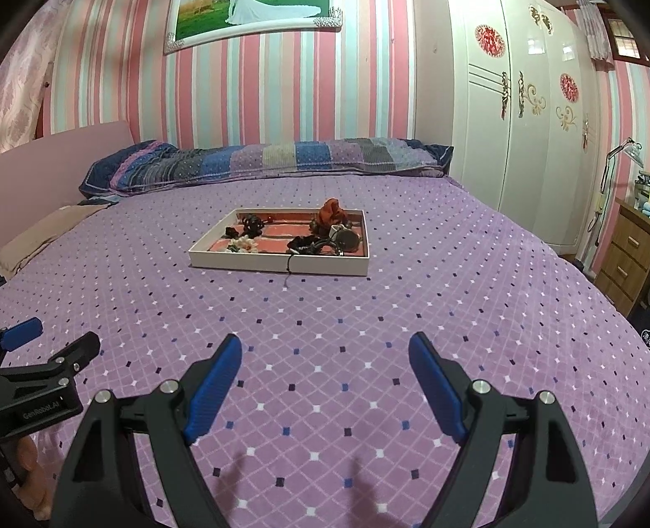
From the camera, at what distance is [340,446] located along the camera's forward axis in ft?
0.57

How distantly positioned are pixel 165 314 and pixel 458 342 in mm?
401

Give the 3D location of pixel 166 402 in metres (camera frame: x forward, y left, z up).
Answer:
(0.060, 0.049, -0.043)

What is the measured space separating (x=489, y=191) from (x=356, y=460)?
154.0cm

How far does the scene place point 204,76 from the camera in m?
1.34

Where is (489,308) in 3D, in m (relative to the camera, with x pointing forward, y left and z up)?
(0.321, -0.246, -0.066)

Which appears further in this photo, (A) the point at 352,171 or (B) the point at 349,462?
(A) the point at 352,171

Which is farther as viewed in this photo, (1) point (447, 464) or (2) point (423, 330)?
(2) point (423, 330)

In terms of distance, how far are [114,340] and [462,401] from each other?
0.39 m

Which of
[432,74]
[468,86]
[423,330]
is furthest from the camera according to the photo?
[432,74]

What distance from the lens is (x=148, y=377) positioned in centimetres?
21.9

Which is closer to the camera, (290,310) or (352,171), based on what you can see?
(290,310)

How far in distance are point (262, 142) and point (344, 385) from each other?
5.852 ft

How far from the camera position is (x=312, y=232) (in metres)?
0.57

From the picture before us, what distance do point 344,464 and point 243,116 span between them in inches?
76.03

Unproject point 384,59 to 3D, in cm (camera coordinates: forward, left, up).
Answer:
(134.3, -42.4, 145.0)

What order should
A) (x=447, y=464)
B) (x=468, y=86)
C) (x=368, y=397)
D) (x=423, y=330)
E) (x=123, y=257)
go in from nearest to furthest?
1. (x=447, y=464)
2. (x=368, y=397)
3. (x=423, y=330)
4. (x=123, y=257)
5. (x=468, y=86)

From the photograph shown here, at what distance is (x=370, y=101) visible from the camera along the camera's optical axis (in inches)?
59.74

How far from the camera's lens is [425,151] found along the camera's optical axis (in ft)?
4.08

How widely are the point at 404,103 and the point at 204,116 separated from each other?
1463 mm

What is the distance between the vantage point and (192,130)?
1.55 m

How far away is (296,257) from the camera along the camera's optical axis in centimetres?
41.2

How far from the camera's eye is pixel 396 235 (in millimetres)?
557
